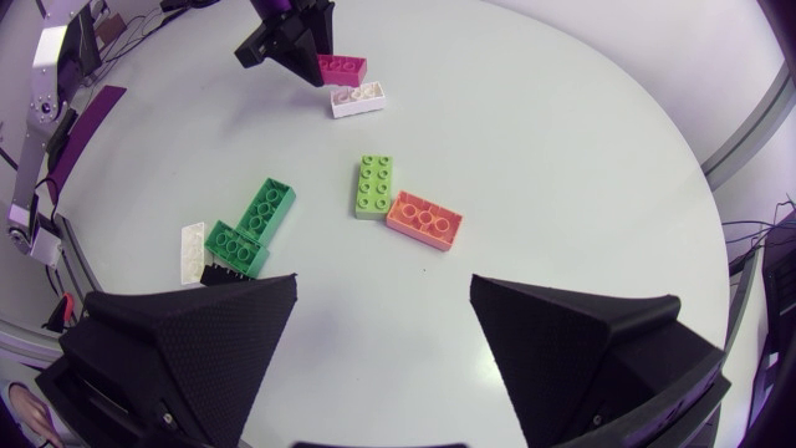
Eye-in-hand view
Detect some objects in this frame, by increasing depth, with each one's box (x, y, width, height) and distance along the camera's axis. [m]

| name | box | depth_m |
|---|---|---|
| white toy brick | [180, 223, 28, 62] | 0.234 |
| lime green toy brick | [205, 220, 64, 58] | 0.239 |
| lime green toy brick | [236, 178, 60, 68] | 0.253 |
| lime green toy brick | [354, 156, 39, 63] | 0.267 |
| white toy brick | [331, 81, 55, 37] | 0.323 |

